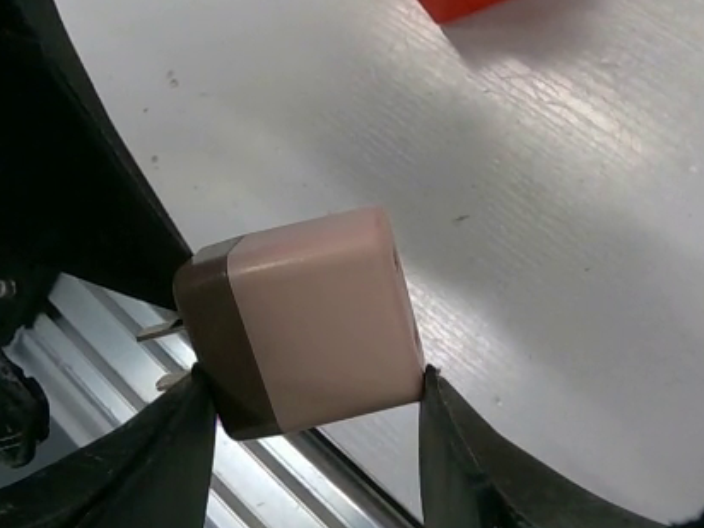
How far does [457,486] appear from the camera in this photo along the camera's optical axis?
3.50 inches

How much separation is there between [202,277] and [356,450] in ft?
0.575

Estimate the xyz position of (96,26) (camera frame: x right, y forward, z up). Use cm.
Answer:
(-13.6, 36.3, 12.6)

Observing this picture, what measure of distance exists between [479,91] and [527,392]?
12.1cm

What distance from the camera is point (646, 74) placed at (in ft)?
0.816

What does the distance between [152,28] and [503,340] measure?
0.770 ft

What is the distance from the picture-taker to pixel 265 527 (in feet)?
0.992

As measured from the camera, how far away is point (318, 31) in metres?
0.306

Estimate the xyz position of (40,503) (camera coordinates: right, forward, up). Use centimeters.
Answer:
(-3.7, 7.7, -2.8)

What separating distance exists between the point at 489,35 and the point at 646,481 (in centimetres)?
18.1

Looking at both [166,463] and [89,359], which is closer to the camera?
[166,463]

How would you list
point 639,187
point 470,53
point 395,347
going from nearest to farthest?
point 395,347, point 639,187, point 470,53

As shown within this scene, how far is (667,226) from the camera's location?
243 millimetres

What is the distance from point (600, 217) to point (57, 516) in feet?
0.735

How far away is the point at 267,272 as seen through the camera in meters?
0.131

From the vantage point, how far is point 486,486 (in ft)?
0.274

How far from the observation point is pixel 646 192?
246mm

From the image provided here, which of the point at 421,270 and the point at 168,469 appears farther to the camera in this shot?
the point at 421,270

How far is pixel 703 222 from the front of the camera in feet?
0.781

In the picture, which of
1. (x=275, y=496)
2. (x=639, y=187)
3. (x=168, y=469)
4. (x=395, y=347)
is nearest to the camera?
(x=168, y=469)

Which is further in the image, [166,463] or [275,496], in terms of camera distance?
[275,496]

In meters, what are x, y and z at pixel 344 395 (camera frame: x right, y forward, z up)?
(-0.002, 0.136, -0.027)

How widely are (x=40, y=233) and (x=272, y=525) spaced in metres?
0.196
